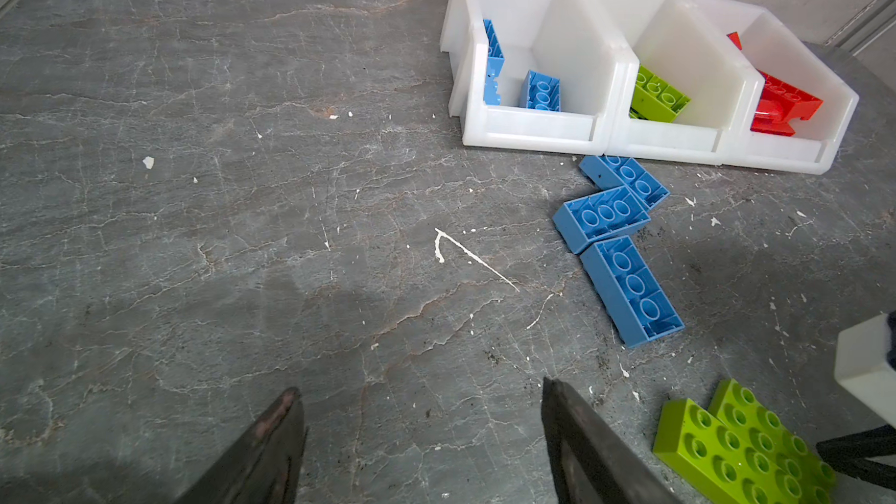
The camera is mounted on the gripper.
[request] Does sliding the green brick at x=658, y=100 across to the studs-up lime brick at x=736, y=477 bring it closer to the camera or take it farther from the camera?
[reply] closer
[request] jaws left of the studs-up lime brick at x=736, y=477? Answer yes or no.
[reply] yes
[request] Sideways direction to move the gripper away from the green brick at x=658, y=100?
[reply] left
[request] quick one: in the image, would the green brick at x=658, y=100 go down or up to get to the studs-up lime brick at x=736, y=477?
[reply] down
